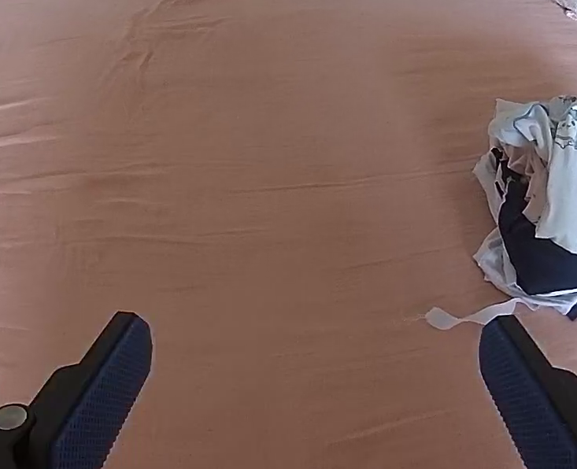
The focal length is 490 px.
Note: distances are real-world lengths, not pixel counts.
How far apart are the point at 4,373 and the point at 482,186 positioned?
0.567 meters

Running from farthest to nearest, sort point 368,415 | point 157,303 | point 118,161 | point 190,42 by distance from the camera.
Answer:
point 190,42 → point 118,161 → point 157,303 → point 368,415

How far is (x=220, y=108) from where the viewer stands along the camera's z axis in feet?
2.197

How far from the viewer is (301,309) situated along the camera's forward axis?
0.466 meters

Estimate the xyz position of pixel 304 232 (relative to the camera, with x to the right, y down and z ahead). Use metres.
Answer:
(0.017, -0.002, 0.522)

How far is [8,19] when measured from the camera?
3.051ft

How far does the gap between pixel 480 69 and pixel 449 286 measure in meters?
0.426

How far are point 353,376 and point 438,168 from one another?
0.284 m

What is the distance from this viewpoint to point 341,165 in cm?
58.1

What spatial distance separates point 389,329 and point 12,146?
1.986 ft

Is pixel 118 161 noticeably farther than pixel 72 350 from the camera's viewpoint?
Yes

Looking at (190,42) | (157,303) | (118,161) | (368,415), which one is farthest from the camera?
(190,42)

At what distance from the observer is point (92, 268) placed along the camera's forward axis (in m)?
0.515

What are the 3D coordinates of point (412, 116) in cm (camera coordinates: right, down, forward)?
(16.8, -16.0, 63.6)

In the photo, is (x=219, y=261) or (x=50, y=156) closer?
(x=219, y=261)

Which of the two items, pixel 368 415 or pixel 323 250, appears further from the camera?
pixel 323 250

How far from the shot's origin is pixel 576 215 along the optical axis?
1.220ft

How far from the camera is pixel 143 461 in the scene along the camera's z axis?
15.23 inches

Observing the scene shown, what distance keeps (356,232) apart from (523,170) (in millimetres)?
188

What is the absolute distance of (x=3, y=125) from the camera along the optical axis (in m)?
0.692

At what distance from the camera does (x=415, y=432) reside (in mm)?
381

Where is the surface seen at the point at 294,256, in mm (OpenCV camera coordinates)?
(6, 22, 503)

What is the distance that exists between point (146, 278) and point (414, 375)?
28.7 cm
